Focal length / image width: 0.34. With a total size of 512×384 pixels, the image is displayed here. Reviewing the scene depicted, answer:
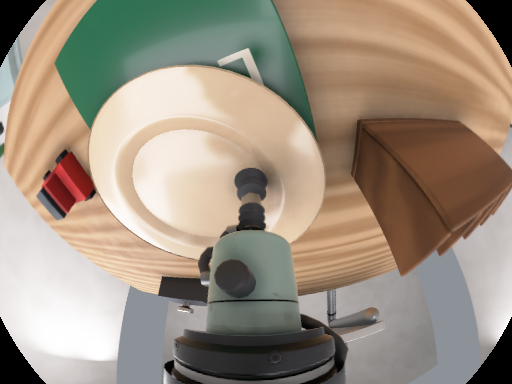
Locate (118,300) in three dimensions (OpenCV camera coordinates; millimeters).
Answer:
(-1750, 1381, 1367)

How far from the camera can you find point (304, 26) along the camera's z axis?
7.0cm

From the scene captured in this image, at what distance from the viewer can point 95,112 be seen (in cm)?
7.9

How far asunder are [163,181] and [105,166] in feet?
0.17

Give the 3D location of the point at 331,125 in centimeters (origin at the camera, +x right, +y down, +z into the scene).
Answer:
(6.0, -5.3, 12.1)

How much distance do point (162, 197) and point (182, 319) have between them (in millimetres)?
3777

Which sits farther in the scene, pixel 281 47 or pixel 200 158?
pixel 200 158

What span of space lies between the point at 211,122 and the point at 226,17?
6.1 cm

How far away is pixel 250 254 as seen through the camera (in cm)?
6.3

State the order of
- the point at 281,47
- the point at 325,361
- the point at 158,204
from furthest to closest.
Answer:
the point at 158,204 > the point at 281,47 > the point at 325,361

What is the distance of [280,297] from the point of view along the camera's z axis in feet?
0.17

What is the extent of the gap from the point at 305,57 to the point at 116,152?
14.4 cm

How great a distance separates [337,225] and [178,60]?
0.809ft

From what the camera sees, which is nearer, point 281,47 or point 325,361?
point 325,361

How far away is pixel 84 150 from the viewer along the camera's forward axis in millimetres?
121

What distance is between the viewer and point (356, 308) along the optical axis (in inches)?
82.56

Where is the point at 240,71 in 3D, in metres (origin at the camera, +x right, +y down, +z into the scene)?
(-0.008, -0.066, 0.077)

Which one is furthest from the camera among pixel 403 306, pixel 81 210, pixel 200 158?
pixel 403 306

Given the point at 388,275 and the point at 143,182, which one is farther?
the point at 388,275

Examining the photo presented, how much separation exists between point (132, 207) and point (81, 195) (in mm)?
99

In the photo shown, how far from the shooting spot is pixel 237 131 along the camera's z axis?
0.09 m

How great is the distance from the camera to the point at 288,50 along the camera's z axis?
0.07 metres

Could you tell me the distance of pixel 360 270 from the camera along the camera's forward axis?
38.9cm
